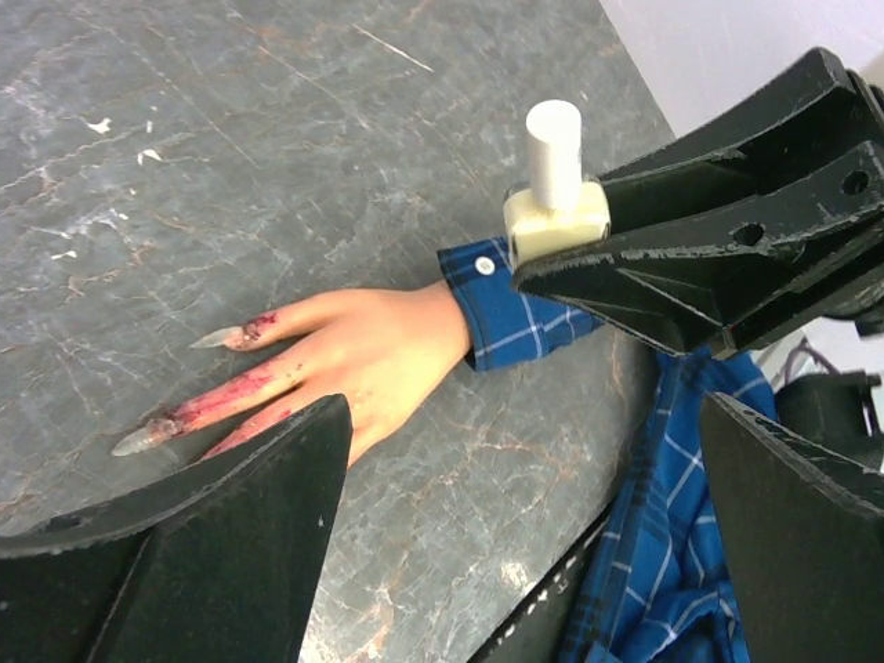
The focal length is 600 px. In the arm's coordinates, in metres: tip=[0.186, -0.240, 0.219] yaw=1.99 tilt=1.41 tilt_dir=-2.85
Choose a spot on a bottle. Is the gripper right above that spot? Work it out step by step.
Bottle: at (558, 206)
Going straight down, the gripper lands at: (267, 528)
Offset right in the picture ≈ 0.013 m
Offset up in the picture ≈ 0.071 m
Picture right, in the arm's axes = (cos(yaw), sin(yaw)) = (cos(1.99), sin(1.99)) = (-0.407, 0.913)
Picture up, in the arm's axes = (-sin(yaw), cos(yaw)) = (-0.913, -0.407)
Move = offset right × picture right + offset up × picture up = 0.013 × (-0.407, 0.913) + 0.071 × (-0.913, -0.407) = (-0.070, -0.017) m
Target = tip + move = (0.186, -0.240) + (-0.070, -0.017) = (0.116, -0.257) m
Distance to move = √((-0.070)² + (-0.017)²) = 0.072 m
Lined up (within 0.02 m)? 0.072 ≥ 0.02, so no
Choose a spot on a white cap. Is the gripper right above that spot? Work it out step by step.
White cap: at (554, 116)
Going straight down, the gripper lands at: (267, 528)
Offset right in the picture ≈ -0.006 m (measured in the arm's xy plane; from this camera angle, the point appears right of the landing spot)
Offset up in the picture ≈ 0.079 m
Picture right, in the arm's axes = (cos(yaw), sin(yaw)) = (cos(1.99), sin(1.99)) = (-0.407, 0.913)
Picture up, in the arm's axes = (-sin(yaw), cos(yaw)) = (-0.913, -0.407)
Move = offset right × picture right + offset up × picture up = -0.006 × (-0.407, 0.913) + 0.079 × (-0.913, -0.407) = (-0.070, -0.038) m
Target = tip + move = (0.186, -0.240) + (-0.070, -0.038) = (0.116, -0.278) m
Distance to move = √((-0.070)² + (-0.038)²) = 0.080 m
Lined up (within 0.02 m)? 0.080 ≥ 0.02, so no
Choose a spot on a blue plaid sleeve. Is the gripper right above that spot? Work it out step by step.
Blue plaid sleeve: at (525, 325)
Going straight down, the gripper lands at: (267, 528)
Offset right in the picture ≈ 0.120 m
Offset up in the picture ≈ 0.132 m
Picture right, in the arm's axes = (cos(yaw), sin(yaw)) = (cos(1.99), sin(1.99)) = (-0.407, 0.913)
Picture up, in the arm's axes = (-sin(yaw), cos(yaw)) = (-0.913, -0.407)
Move = offset right × picture right + offset up × picture up = 0.120 × (-0.407, 0.913) + 0.132 × (-0.913, -0.407) = (-0.169, 0.056) m
Target = tip + move = (0.186, -0.240) + (-0.169, 0.056) = (0.017, -0.184) m
Distance to move = √((-0.169)² + 0.056²) = 0.178 m
Lined up (within 0.02 m)? 0.178 ≥ 0.02, so no
